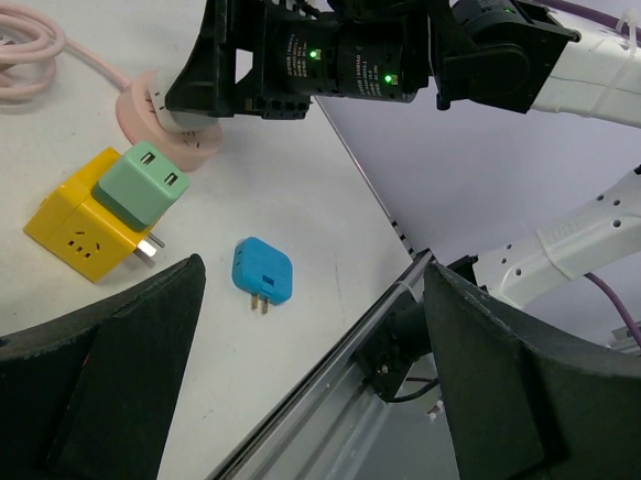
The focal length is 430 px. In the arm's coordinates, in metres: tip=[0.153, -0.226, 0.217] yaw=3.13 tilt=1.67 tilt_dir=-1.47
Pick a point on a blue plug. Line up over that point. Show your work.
Blue plug: at (261, 271)
Spot straight below the gripper: (51, 426)
Error right in the picture ~ 0.110 m
Error up in the picture ~ 0.177 m
Picture right, in the arm's axes = (cos(yaw), sin(yaw)) = (cos(3.13), sin(3.13)) = (-1.000, 0.012)
Picture up, in the arm's axes = (-sin(yaw), cos(yaw)) = (-0.012, -1.000)
Move = error right * picture right + error up * picture up = 0.110 * (-1.000, 0.012) + 0.177 * (-0.012, -1.000) = (-0.112, -0.176) m
Goal = tip + move = (0.153, -0.226) + (-0.112, -0.176) = (0.041, -0.402) m
Length of the move = sqrt((-0.112)**2 + (-0.176)**2) = 0.209 m
Lined up before the move (within 0.02 m)? 0.209 >= 0.02, so no
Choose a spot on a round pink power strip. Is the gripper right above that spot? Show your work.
Round pink power strip: at (188, 150)
Spot straight below the gripper: (51, 426)
Error right in the picture ~ -0.005 m (as if seen from straight overhead; perspective puts the point's pixel right of the landing spot)
Error up in the picture ~ 0.246 m
Picture right, in the arm's axes = (cos(yaw), sin(yaw)) = (cos(3.13), sin(3.13)) = (-1.000, 0.012)
Picture up, in the arm's axes = (-sin(yaw), cos(yaw)) = (-0.012, -1.000)
Move = error right * picture right + error up * picture up = -0.005 * (-1.000, 0.012) + 0.246 * (-0.012, -1.000) = (0.002, -0.246) m
Goal = tip + move = (0.153, -0.226) + (0.002, -0.246) = (0.155, -0.472) m
Length of the move = sqrt(0.002**2 + (-0.246)**2) = 0.246 m
Lined up (within 0.02 m)? 0.246 >= 0.02, so no
